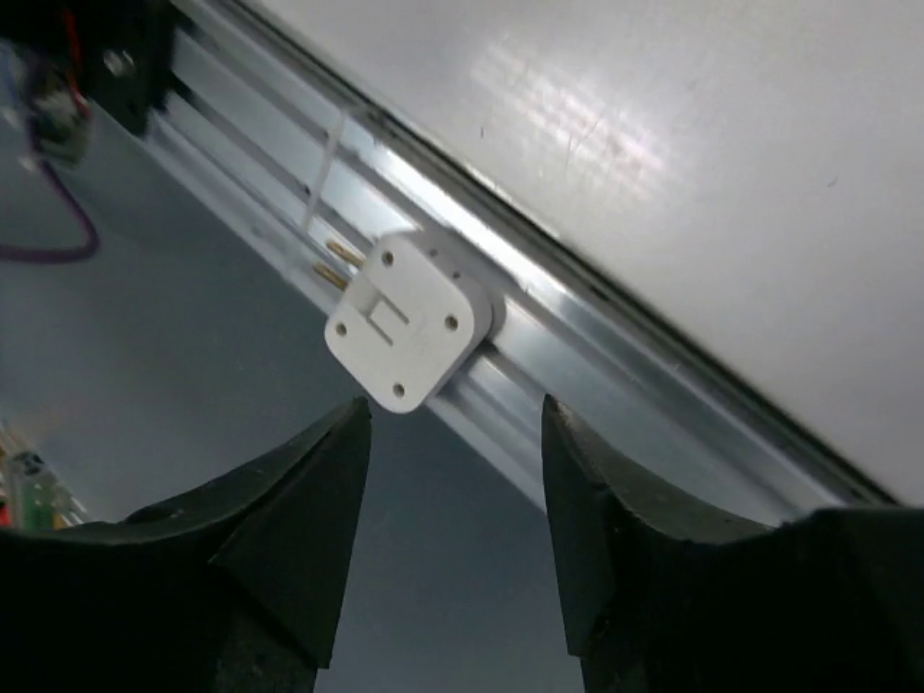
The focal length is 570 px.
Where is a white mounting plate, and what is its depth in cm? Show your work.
Location: (404, 322)
Endpoints: (356, 274), (456, 370)
Size in pixels = √((456 − 356)² + (370 − 274)²) = 139 px
Actual size ≈ 5.7 cm
Depth = focal length × actual size ÷ size in pixels = 570 × 5.7 ÷ 139 = 23.4 cm
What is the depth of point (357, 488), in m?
0.136
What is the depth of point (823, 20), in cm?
14.4
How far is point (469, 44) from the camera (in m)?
0.194
